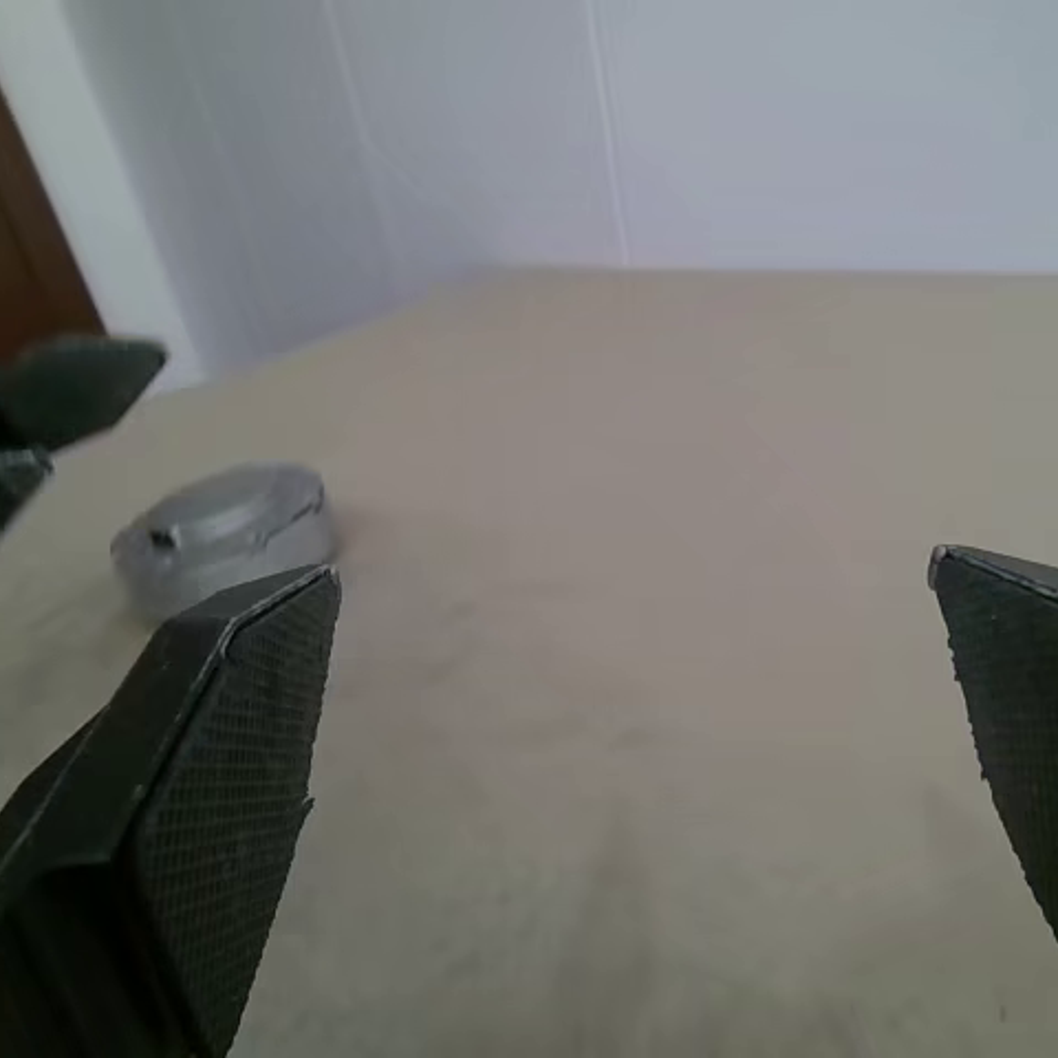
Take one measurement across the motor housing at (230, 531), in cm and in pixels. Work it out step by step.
True span ~ 8.9 cm
Edges: (118, 572), (327, 497)
Apparent span = sqrt((327 - 118)**2 + (572 - 497)**2) = 222 px
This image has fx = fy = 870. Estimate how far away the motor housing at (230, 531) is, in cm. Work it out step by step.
Depth = focal length * true span / apparent span = 870 * 8.9 / 222 = 34.9 cm
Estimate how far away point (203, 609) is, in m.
0.082
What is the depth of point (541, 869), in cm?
20.8
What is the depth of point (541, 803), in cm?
22.8
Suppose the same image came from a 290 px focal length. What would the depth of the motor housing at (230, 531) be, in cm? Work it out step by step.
Depth = focal length * true span / apparent span = 290 * 8.9 / 222 = 11.6 cm
